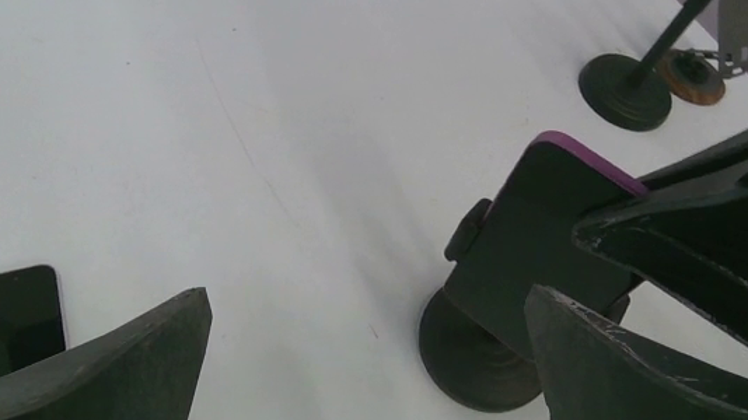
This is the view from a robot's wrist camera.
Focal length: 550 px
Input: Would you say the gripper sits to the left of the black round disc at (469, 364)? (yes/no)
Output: Yes
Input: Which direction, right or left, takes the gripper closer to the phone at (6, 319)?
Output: Left
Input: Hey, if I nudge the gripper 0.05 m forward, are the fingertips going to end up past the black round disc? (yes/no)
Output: No
